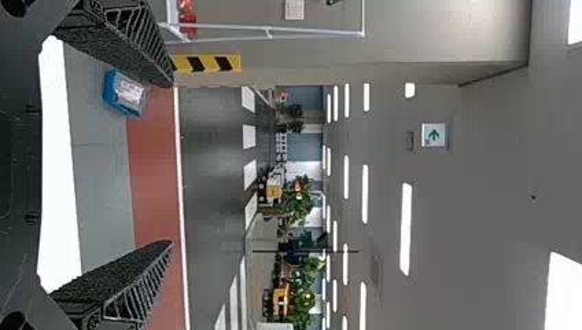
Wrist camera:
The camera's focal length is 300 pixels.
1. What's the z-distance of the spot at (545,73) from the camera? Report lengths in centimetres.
Approximately 181.0 cm.
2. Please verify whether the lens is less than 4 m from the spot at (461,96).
Yes.
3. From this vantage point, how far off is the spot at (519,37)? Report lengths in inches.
75.5 in.
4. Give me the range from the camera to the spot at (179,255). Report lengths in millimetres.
About 2968 mm.
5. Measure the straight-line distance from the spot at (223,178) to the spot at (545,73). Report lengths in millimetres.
4093 mm or so.
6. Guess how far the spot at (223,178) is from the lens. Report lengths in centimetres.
The depth is 481.5 cm.
